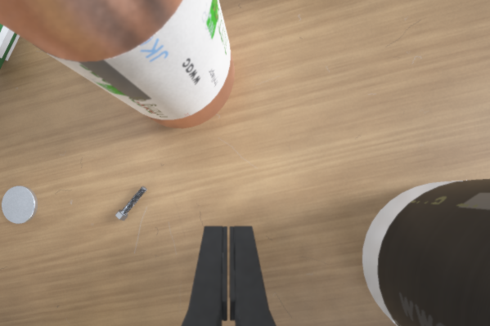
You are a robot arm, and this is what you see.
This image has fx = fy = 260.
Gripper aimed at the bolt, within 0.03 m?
no
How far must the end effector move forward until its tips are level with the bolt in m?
0.027 m
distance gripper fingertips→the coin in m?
0.110 m
